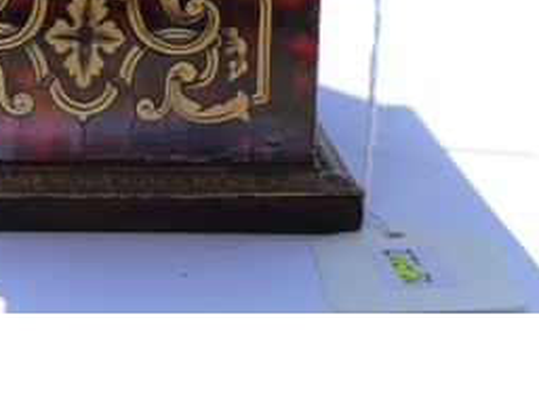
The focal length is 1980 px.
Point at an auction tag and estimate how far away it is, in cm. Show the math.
Location: (415, 270)
Opposite edges: (314, 259), (516, 283)
Size in pixels = √((516 − 314)² + (283 − 259)²) = 203 px
True size ≈ 4.8 cm
Distance = focal length × true size ÷ size in pixels = 1980 × 4.8 ÷ 203 = 46.8 cm
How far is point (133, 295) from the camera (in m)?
0.455
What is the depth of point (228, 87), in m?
0.480
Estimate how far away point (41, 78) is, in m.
0.480
